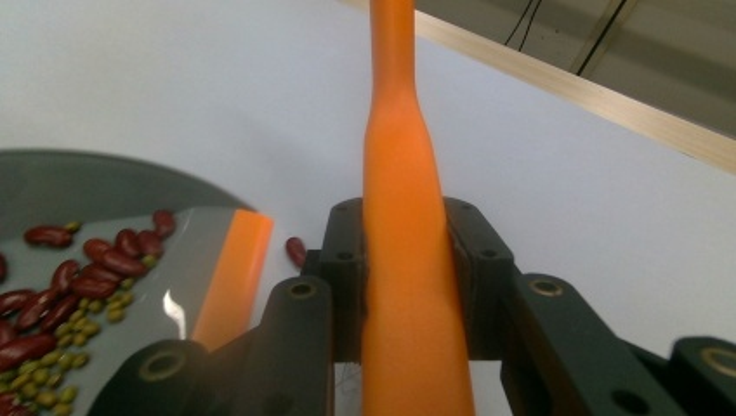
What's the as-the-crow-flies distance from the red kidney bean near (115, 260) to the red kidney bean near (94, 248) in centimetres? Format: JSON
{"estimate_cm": 1.2}

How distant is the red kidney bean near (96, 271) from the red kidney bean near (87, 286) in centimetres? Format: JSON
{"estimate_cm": 0.7}

